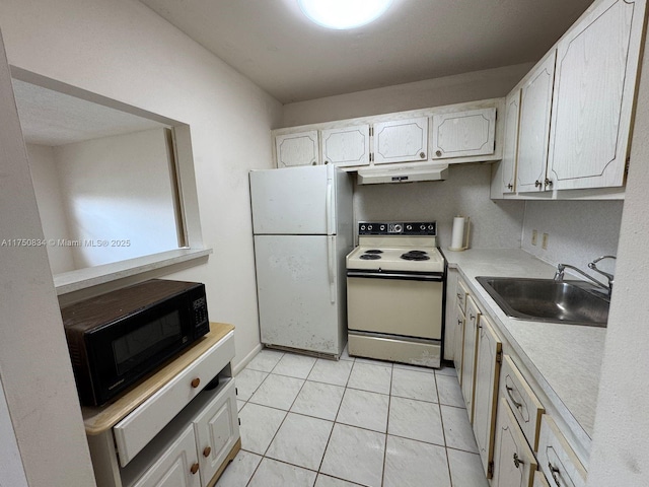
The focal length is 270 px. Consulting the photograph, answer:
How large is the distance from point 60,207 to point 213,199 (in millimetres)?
3135

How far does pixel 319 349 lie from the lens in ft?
7.80

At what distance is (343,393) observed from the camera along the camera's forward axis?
198cm

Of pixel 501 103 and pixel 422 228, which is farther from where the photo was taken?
pixel 422 228

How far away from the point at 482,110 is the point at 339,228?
4.57ft

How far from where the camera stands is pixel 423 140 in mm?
2211

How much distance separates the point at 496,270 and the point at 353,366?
133cm

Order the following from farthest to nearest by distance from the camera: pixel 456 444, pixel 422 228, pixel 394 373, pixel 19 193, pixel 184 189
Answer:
pixel 422 228 → pixel 394 373 → pixel 184 189 → pixel 456 444 → pixel 19 193

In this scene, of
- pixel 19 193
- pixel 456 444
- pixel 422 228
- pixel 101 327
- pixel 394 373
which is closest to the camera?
pixel 19 193

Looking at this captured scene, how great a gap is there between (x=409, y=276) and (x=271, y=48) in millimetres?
1900

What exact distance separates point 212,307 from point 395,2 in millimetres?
2182

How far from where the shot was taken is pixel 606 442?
1.50ft

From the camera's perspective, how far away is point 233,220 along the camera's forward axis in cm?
217

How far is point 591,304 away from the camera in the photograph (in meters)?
1.32

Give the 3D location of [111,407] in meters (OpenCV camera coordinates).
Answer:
(-0.70, 0.54, 0.89)

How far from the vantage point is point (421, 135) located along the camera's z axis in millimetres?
2209

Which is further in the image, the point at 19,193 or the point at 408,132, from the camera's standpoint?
the point at 408,132

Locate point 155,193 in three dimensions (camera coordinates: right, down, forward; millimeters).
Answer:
(-1748, -520, 2826)

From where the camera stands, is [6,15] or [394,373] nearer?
[6,15]

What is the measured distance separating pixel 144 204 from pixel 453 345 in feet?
10.7

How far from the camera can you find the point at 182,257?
64.4 inches

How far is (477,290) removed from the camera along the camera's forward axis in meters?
1.45

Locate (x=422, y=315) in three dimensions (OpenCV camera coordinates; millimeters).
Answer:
(761, 556, 2123)
